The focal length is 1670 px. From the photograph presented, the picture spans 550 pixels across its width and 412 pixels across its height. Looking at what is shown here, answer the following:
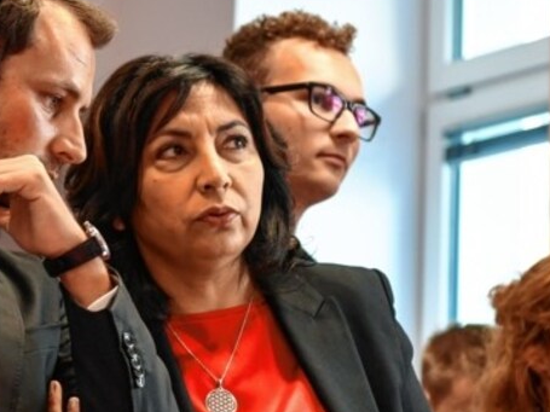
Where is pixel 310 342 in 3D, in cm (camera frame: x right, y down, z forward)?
(5, 20, 238)

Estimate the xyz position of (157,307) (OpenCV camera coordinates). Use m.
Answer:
(-0.17, 0.15, 2.38)

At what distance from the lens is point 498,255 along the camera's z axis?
537 cm

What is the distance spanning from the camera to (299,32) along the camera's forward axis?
325 centimetres

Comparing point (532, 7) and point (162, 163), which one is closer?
point (162, 163)

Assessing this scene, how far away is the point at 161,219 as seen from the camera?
7.79ft

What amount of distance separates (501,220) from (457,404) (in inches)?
49.5

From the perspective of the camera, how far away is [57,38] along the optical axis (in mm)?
2238

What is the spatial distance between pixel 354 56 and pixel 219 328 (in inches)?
121

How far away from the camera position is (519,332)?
3.49 metres

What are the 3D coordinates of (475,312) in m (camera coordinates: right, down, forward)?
(0.65, 0.34, 5.41)

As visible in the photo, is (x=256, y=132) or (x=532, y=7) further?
(x=532, y=7)

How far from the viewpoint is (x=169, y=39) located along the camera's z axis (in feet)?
17.9

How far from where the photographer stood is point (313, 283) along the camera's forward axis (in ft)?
8.18

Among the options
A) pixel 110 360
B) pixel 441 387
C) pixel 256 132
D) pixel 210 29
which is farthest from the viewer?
pixel 210 29

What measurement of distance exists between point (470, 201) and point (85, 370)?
3.47 meters

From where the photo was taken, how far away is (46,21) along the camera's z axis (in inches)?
88.5

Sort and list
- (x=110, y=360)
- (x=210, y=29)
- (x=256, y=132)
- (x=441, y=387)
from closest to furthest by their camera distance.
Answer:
1. (x=110, y=360)
2. (x=256, y=132)
3. (x=441, y=387)
4. (x=210, y=29)

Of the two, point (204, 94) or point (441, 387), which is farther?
point (441, 387)

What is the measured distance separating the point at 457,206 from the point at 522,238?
336 millimetres

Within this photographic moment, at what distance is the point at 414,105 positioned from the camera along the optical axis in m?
5.56

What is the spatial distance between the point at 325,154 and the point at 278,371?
820 millimetres

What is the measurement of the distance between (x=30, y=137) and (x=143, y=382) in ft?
1.17
